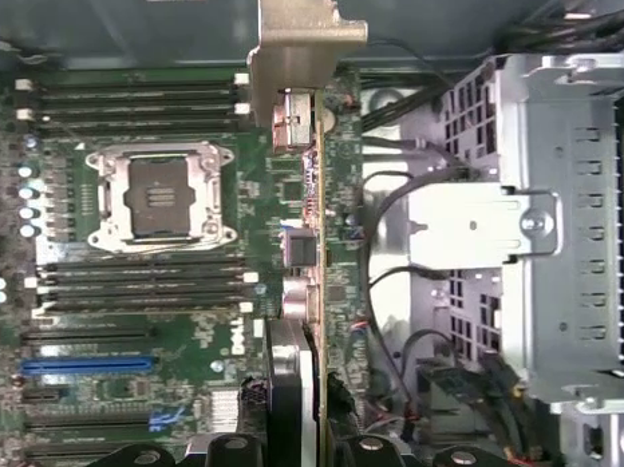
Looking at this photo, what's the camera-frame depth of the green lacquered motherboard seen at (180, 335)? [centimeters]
36.5 centimeters

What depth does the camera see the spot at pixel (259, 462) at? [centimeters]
9.7 centimeters

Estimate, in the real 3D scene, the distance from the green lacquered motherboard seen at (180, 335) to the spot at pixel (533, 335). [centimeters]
22.7 centimeters

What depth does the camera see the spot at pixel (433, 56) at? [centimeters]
37.5 centimeters

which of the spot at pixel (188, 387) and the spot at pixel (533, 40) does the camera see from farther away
the spot at pixel (188, 387)

